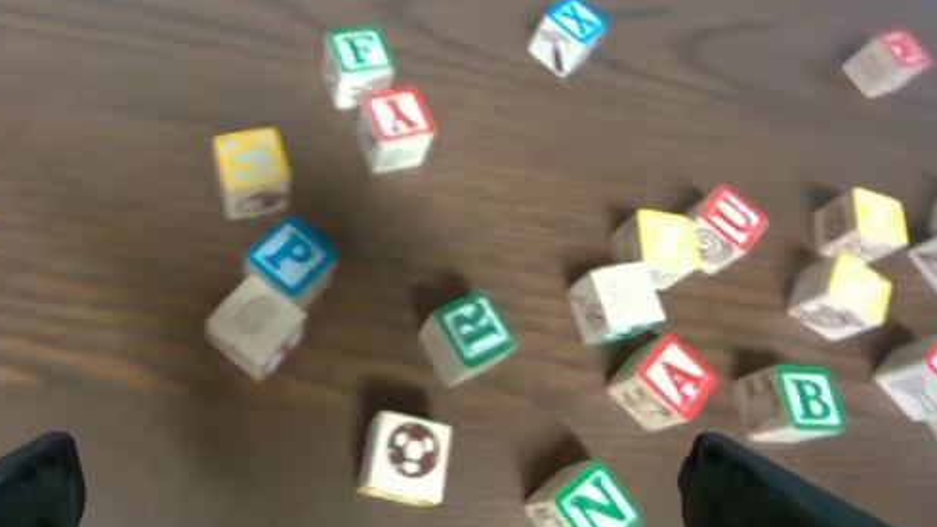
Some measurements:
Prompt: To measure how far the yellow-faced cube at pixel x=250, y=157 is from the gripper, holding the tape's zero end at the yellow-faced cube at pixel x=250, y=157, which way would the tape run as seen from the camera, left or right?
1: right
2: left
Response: 1: right

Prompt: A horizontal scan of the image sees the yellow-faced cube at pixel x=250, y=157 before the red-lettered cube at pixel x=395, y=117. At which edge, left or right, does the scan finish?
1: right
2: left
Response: 1: right

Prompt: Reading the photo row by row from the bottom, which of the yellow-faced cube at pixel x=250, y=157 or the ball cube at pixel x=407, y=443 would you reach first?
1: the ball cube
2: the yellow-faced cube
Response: 1: the ball cube

